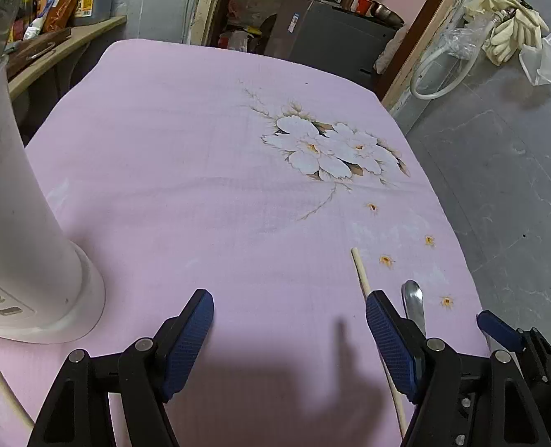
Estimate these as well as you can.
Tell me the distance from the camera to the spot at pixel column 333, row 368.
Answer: The spot at pixel column 333, row 368 has a depth from the camera of 12.8 cm.
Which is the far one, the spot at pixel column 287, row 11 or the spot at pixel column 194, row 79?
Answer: When the spot at pixel column 287, row 11 and the spot at pixel column 194, row 79 are compared by camera distance, the farther is the spot at pixel column 287, row 11.
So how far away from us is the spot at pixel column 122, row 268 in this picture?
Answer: The spot at pixel column 122, row 268 has a depth from the camera of 13.1 cm.
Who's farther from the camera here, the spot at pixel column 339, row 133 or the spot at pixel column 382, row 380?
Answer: As for the spot at pixel column 339, row 133 and the spot at pixel column 382, row 380, the farther away is the spot at pixel column 339, row 133.
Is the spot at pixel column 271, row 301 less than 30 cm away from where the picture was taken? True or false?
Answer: True
